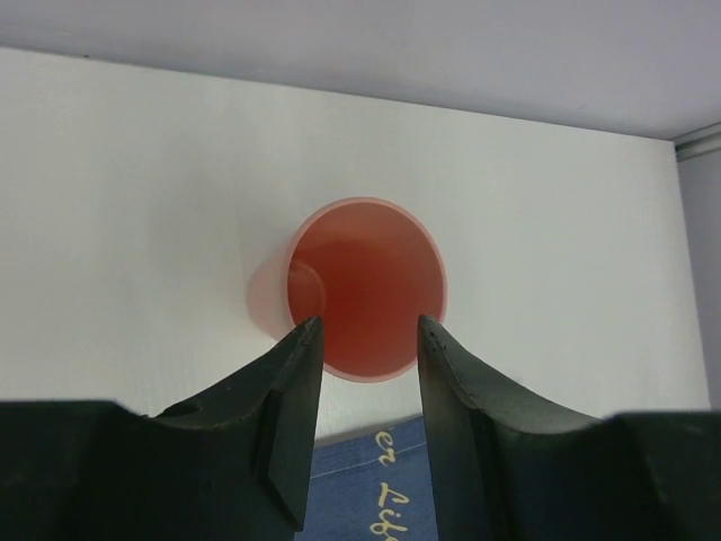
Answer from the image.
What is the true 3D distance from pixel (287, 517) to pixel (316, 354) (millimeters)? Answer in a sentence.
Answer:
The 3D distance between pixel (287, 517) and pixel (316, 354) comes to 48 mm.
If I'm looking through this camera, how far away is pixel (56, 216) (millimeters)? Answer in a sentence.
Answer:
The estimated depth of pixel (56, 216) from the camera is 256 mm.
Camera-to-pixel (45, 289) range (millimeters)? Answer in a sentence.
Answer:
The z-distance from the camera to pixel (45, 289) is 249 mm.
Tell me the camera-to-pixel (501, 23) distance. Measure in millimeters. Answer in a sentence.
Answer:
From the lens, pixel (501, 23) is about 287 mm away.
